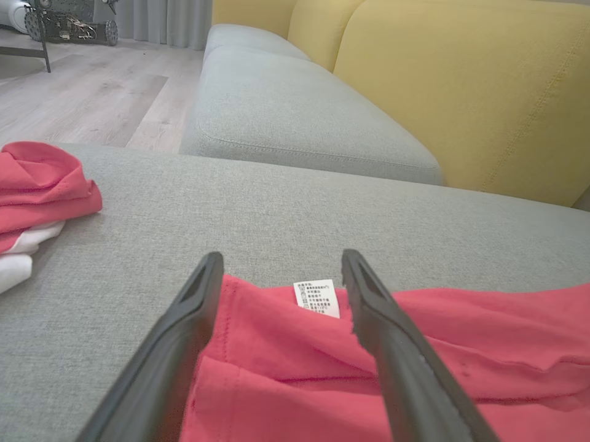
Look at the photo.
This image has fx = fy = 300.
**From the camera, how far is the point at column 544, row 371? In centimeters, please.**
18.0cm.

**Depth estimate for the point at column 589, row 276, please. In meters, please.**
0.316m.

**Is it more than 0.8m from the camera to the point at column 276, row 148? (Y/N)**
N.

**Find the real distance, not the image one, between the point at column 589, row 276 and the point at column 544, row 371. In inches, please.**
8.4in.

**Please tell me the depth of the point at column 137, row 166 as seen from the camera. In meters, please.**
0.325m.

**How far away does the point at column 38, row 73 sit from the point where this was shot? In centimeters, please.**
161.8cm.

